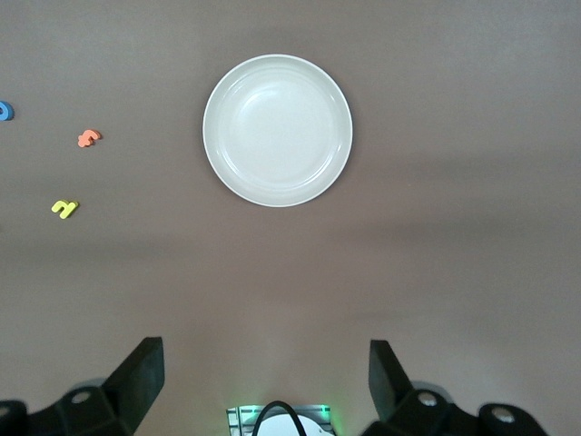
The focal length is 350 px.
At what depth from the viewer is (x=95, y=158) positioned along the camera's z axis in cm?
49.9

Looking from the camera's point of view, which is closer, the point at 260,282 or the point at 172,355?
the point at 260,282

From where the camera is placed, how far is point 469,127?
48.0cm

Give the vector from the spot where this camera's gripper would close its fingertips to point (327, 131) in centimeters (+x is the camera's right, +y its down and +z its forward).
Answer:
(5.7, -17.9, 31.2)

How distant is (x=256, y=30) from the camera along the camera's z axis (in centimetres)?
44.2

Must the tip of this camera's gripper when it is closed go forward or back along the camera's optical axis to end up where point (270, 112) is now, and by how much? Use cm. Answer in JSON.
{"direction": "forward", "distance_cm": 30.7}

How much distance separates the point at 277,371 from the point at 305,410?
0.105 meters

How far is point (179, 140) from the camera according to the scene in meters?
0.489

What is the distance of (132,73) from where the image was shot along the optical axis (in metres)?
0.460

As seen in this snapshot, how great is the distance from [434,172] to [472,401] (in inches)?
17.37

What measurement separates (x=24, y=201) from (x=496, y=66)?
692 millimetres

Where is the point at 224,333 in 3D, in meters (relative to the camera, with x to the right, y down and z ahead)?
(-0.116, 0.195, 0.596)

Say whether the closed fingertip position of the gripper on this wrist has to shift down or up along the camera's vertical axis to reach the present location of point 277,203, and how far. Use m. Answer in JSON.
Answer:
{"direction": "up", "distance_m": 0.083}

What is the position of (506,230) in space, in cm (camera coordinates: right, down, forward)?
(32.3, 1.6, 52.8)

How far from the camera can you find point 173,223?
0.532 metres

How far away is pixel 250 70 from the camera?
445 mm

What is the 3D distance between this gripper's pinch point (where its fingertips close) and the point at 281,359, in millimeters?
484

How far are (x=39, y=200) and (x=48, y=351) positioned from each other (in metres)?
0.282

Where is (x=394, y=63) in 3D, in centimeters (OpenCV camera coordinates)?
(13.2, -20.3, 45.3)

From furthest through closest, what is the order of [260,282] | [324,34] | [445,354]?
[445,354] > [260,282] > [324,34]

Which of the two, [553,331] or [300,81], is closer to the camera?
[300,81]

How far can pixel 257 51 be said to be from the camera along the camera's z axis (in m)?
0.450

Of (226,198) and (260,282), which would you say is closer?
(226,198)

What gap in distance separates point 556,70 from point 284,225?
16.42 inches

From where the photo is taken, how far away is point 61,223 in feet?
1.751

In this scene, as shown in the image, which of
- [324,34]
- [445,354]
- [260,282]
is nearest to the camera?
[324,34]

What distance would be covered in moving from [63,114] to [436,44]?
1.663 feet
